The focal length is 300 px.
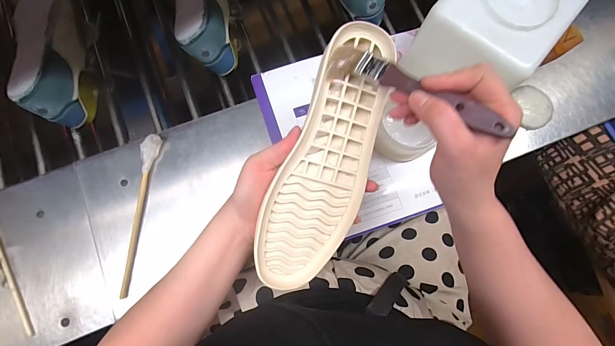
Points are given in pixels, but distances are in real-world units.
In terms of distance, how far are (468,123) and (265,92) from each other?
0.32 m

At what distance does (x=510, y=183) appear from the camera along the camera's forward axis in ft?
2.81

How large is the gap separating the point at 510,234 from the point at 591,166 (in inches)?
16.19

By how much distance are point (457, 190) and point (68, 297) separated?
1.633 ft

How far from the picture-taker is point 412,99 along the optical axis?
0.25m

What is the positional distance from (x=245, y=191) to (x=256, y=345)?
0.464 feet

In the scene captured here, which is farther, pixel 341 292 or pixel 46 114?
pixel 46 114

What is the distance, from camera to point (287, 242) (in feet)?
1.04

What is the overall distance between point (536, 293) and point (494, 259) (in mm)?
49

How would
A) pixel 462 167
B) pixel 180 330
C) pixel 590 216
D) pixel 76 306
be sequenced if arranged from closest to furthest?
pixel 462 167 → pixel 180 330 → pixel 76 306 → pixel 590 216

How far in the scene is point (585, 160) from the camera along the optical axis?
53.2cm

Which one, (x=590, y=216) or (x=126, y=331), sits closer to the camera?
(x=126, y=331)

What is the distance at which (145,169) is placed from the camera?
43.1 cm

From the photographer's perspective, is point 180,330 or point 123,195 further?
point 123,195

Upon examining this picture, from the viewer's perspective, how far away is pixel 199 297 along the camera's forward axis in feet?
1.00

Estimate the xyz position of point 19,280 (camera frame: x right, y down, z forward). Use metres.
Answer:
(-0.397, 0.149, 0.411)

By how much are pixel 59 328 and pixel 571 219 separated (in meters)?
0.85

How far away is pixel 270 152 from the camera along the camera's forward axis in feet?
0.97

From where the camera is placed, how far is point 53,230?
16.51 inches

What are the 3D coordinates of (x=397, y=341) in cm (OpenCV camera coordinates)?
(6.5, 12.2, 21.6)

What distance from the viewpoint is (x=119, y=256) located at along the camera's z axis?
1.361 ft

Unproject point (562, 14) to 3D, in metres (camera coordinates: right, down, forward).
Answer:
(0.278, -0.173, 0.325)

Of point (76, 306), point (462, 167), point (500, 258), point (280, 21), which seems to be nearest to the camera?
point (462, 167)
